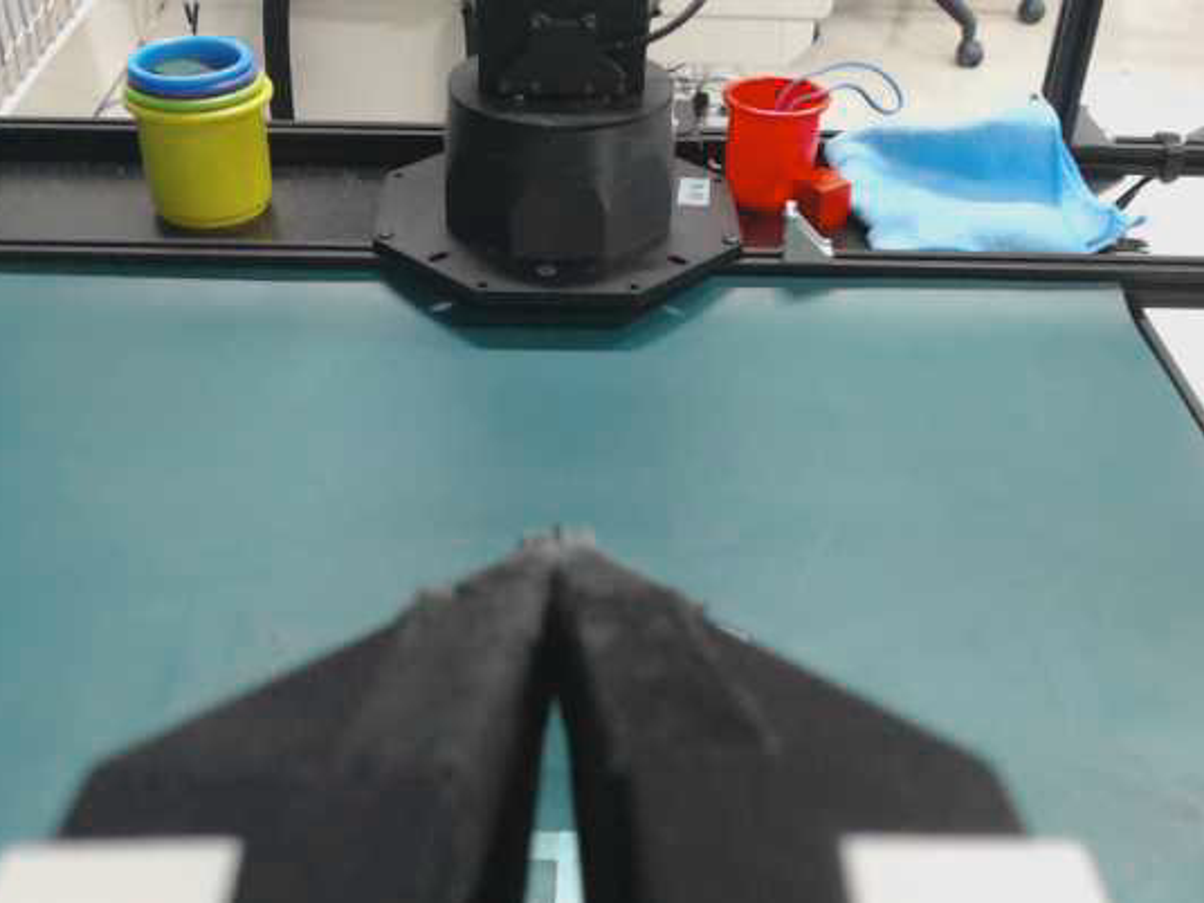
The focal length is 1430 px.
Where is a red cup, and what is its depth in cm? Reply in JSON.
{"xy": [773, 135], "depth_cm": 84.6}
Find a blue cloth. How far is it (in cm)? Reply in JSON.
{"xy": [976, 183], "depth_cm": 90.6}
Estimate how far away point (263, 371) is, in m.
0.755
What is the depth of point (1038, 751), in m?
0.506
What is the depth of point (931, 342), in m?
0.797
